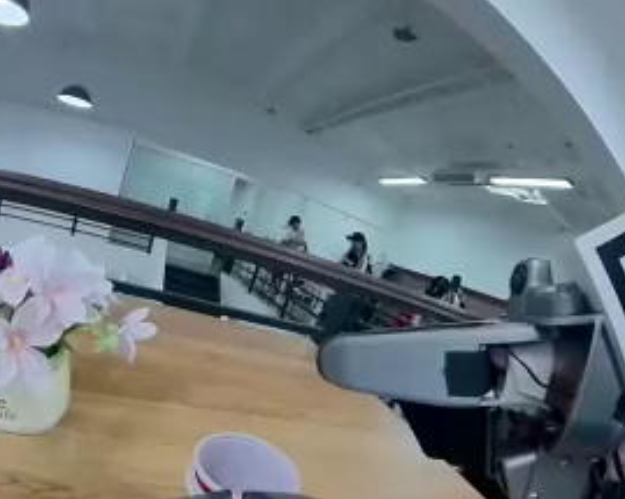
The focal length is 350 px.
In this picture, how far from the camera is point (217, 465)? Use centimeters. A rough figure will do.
22 cm.

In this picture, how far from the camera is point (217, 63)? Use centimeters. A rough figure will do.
486 cm.

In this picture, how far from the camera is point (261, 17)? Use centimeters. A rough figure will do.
373 cm.

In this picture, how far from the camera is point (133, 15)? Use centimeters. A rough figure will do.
374 cm.

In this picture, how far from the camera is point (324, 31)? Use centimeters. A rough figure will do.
380 cm.

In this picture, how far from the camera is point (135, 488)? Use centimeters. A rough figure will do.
23 cm.

